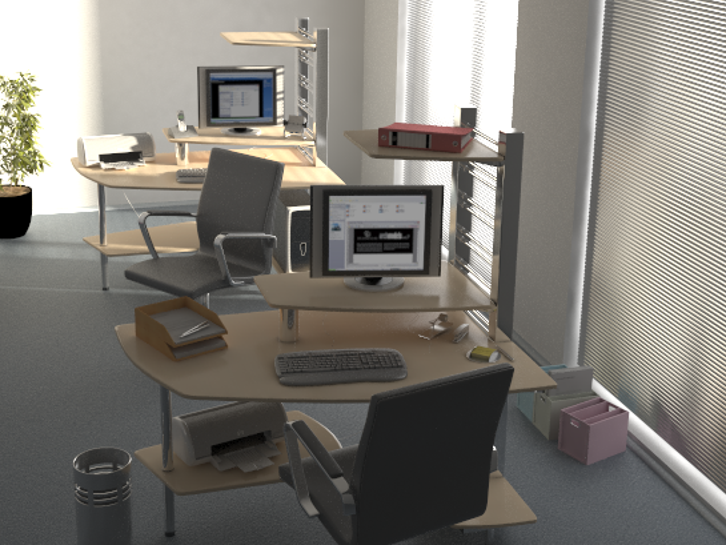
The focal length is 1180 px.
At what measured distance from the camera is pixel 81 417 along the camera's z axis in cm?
557

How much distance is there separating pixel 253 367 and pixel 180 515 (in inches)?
32.4

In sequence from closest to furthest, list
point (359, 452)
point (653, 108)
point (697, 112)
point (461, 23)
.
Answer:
point (359, 452), point (697, 112), point (653, 108), point (461, 23)

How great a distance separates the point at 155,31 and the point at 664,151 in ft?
15.0

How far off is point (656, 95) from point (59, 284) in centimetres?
390

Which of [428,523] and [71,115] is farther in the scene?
[71,115]

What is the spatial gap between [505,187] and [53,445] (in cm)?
236

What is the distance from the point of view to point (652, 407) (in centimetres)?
532

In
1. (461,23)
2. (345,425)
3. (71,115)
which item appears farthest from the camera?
(71,115)

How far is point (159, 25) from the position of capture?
842 centimetres

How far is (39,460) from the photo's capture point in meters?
5.19

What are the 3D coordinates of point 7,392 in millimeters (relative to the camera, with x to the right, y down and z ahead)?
(-1716, 575, 5815)

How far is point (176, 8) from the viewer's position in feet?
27.6

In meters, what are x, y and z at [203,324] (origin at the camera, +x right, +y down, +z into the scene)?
(-0.60, 0.19, 4.52)

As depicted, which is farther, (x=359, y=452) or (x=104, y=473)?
(x=104, y=473)

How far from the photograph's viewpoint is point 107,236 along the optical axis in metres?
7.23

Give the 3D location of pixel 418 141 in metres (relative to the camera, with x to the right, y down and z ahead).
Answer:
(0.21, -0.49, 4.42)

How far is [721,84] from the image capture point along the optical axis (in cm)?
456

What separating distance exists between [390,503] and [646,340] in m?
2.09

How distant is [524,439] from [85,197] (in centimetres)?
446

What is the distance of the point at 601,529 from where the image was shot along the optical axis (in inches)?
185

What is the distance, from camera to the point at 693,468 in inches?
200

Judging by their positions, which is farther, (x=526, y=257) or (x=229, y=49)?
(x=229, y=49)
